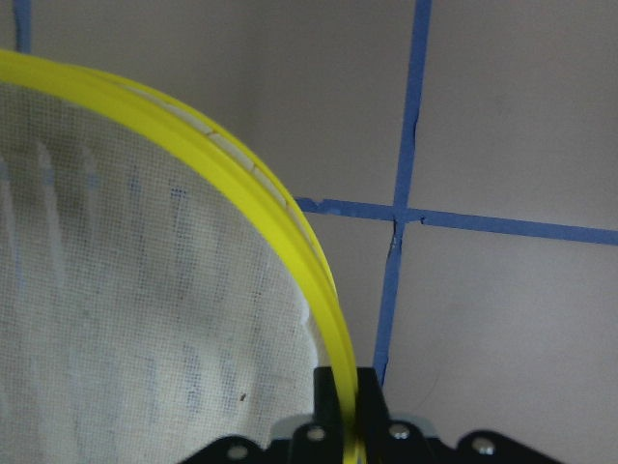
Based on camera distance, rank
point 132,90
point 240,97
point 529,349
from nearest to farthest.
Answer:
point 132,90 < point 240,97 < point 529,349

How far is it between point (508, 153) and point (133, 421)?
0.255 meters

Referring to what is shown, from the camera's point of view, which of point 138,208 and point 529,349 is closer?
point 138,208

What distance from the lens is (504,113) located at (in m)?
0.280

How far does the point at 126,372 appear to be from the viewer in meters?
0.171

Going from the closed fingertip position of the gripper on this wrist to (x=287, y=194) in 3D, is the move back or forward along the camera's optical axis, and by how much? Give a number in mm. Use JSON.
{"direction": "back", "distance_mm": 20}

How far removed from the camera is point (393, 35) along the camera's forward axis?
0.269 m

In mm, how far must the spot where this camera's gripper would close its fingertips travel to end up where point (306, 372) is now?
16

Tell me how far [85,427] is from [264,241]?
0.108 meters

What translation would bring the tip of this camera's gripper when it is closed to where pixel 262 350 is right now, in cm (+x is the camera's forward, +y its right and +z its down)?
(0.5, -3.0, -1.5)

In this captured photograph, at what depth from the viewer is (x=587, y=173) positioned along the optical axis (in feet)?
0.948

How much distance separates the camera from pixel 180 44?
0.867 feet

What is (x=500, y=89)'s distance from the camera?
0.909 ft

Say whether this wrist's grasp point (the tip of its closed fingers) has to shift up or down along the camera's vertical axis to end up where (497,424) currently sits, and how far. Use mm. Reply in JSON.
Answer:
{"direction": "down", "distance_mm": 80}

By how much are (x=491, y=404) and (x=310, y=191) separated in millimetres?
198

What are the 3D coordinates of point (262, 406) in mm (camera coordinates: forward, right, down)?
(169, -20, 67)

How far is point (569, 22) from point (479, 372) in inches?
9.19

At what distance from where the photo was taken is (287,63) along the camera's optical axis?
0.883 feet

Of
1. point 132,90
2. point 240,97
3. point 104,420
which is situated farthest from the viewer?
point 240,97

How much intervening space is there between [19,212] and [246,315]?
0.285 ft

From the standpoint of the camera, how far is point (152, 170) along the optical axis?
0.149 m

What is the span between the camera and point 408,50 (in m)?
0.270

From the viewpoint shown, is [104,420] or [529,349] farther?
[529,349]

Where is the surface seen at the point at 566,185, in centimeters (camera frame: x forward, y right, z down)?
(29.0, 16.4, -2.9)

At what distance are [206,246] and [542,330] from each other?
0.254 m

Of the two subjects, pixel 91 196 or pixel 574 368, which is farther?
pixel 574 368

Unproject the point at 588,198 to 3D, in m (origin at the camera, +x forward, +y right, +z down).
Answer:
(0.292, 0.180, -0.020)
